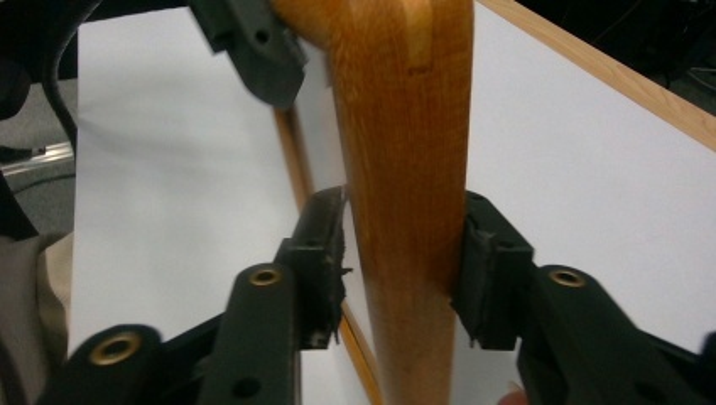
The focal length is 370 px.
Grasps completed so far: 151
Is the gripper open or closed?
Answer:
Closed on an object
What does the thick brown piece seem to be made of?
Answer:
It seems to be made of smooth, varnished wood.
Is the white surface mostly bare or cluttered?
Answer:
Mostly bare
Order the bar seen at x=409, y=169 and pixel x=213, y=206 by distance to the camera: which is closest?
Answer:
The bar seen at x=409, y=169.
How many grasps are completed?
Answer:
151 grasps have been completed so far.
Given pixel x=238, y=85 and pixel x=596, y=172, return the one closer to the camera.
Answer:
Pixel x=596, y=172.
